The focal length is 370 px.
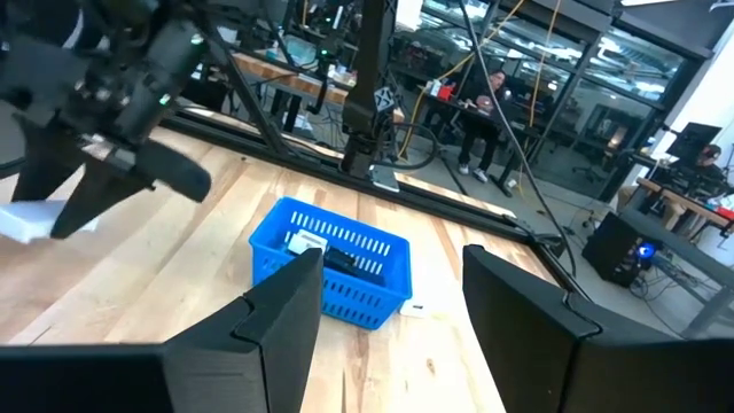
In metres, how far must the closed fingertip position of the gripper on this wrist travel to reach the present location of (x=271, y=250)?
0.223

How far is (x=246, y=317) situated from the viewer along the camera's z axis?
0.066 m

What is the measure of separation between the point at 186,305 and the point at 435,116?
4.204m

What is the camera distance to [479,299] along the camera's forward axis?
3.64 inches

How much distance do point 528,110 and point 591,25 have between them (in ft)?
3.657

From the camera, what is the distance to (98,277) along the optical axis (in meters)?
0.302

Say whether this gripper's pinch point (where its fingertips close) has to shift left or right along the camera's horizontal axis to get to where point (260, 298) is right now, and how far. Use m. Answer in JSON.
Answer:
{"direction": "left", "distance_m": 0.031}

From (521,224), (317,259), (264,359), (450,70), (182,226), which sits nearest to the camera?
(264,359)

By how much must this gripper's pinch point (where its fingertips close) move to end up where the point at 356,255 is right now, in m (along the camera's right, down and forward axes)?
(-0.021, 0.040, 0.311)

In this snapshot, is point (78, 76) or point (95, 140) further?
point (95, 140)

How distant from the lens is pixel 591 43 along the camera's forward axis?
426.9 cm

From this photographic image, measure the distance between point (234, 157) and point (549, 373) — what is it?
0.607 metres

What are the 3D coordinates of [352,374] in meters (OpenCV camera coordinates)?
(-0.011, 0.142, 0.307)

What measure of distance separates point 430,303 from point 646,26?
5.369 m

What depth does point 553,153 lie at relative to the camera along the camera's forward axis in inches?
184.93

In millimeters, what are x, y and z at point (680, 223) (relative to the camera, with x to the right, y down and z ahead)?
(2697, 172, 3156)

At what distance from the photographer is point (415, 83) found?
14.033 feet

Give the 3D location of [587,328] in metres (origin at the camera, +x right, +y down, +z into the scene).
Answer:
(0.036, 0.021, 0.061)

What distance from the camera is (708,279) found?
2833mm

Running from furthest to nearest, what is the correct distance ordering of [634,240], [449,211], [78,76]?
[634,240] → [449,211] → [78,76]

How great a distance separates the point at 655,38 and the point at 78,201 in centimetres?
562.8

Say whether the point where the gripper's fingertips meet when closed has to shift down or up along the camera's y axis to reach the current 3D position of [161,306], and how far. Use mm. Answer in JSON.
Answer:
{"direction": "down", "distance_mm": 65}

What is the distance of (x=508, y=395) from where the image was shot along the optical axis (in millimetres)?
81

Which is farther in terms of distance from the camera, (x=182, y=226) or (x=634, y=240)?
(x=634, y=240)

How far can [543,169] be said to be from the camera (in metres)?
4.781

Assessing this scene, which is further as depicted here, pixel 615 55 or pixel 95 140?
pixel 615 55

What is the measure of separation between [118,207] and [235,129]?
31.1 centimetres
